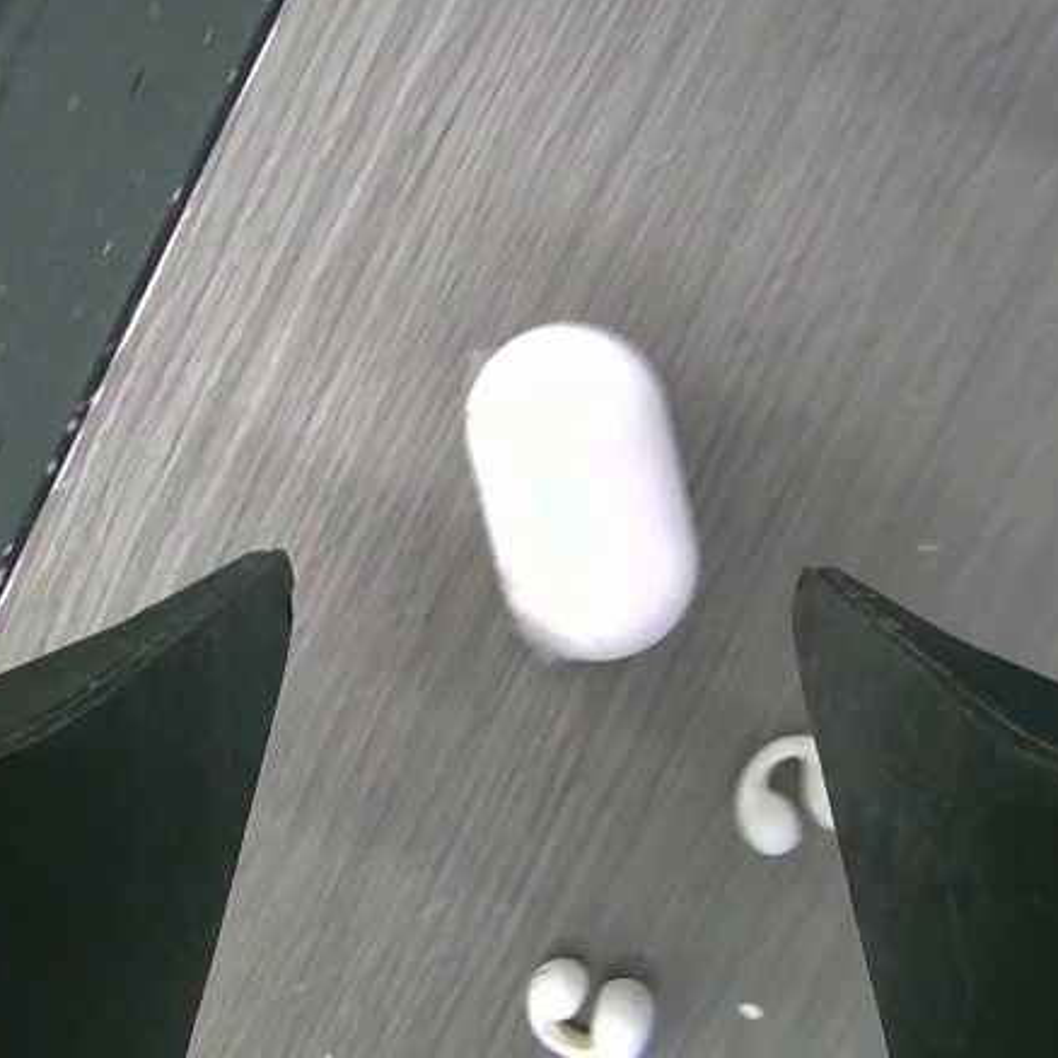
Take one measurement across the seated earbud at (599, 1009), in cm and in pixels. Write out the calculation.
True size ≈ 2.8 cm
Opposite edges: (525, 1004), (652, 1013)
Apparent size = sqrt((652 - 525)^2 + (1013 - 1004)^2) = 127 px
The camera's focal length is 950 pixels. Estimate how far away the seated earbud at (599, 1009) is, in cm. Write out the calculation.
Depth = focal length * true size / apparent size = 950 * 2.8 / 127 = 20.9 cm
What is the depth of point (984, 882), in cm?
8.5
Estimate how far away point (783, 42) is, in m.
0.20
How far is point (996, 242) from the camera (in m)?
0.20
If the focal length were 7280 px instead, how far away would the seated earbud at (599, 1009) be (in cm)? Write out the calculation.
Depth = focal length * true size / apparent size = 7280 * 2.8 / 127 = 160.5 cm
